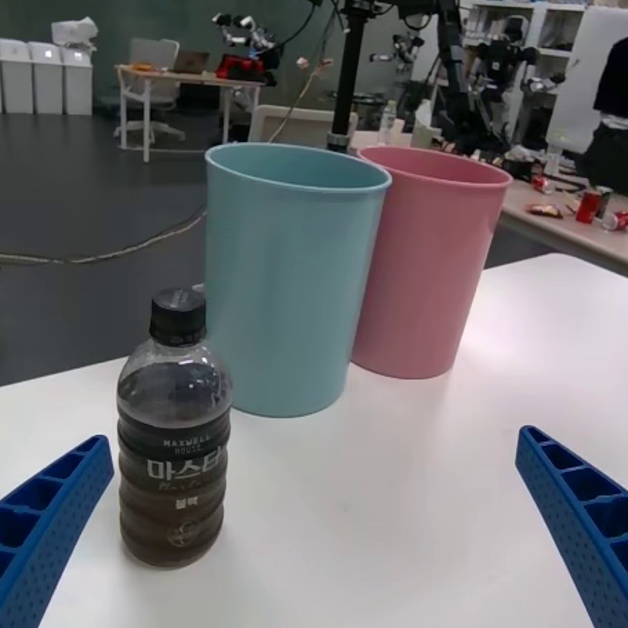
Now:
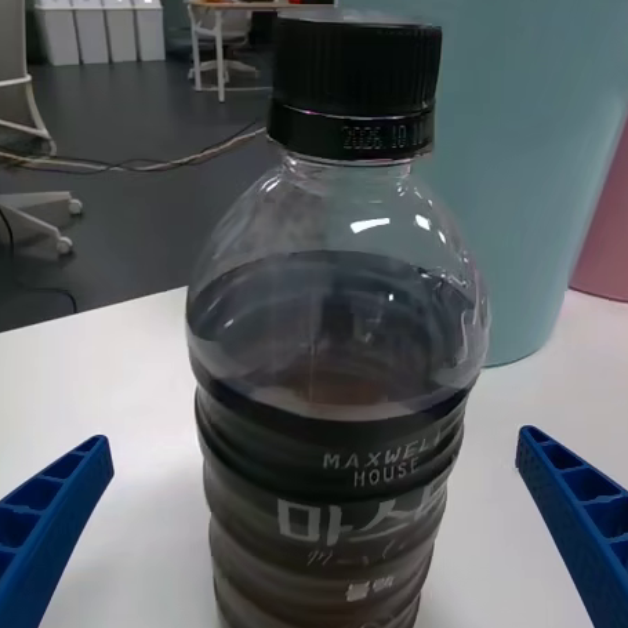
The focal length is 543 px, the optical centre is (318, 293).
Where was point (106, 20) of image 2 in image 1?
[34, 73]
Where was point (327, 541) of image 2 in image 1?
[167, 478]
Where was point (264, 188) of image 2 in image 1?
[148, 345]
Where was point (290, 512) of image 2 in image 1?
[152, 465]
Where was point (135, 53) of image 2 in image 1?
[61, 106]
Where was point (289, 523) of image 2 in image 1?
[152, 470]
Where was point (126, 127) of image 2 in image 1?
[47, 181]
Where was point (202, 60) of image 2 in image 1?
[129, 119]
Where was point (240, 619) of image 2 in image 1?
[131, 526]
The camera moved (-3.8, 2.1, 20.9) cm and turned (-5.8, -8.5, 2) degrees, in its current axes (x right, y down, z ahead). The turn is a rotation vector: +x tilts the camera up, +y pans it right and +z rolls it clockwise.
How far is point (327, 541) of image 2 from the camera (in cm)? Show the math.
In image 1: (167, 478)
Lens distortion: small
Without the rotation = (167, 478) rotated by (5.8, 8.5, -2) degrees = (259, 418)
Parallax in y = 418 − 541 = -123 px
Pixels from centre = 418 − 293 = 125 px
Depth = (focal length × move down − pixels from centre × move ahead) ÷ parallax = (543 × 2.1 − 125 × 20.9) ÷ (-123) = (1140.3 − 2612.5) ÷ (-123) = -1472.2 ÷ (-123) = 12.0 cm
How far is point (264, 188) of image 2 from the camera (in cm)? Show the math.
In image 1: (148, 345)
Lens distortion: small
Without the rotation = (148, 345) rotated by (5.8, 8.5, -2) degrees = (235, 293)
Parallax in y = 293 − 188 = 105 px
Pixels from centre = 293 − 293 = 0 px
Depth = (focal length × move down − pixels from centre × move ahead) ÷ parallax = (543 × 2.1 − 0 × 20.9) ÷ 105 = (1140.3 − 0) ÷ 105 = 1140.3 ÷ 105 = 10.9 cm
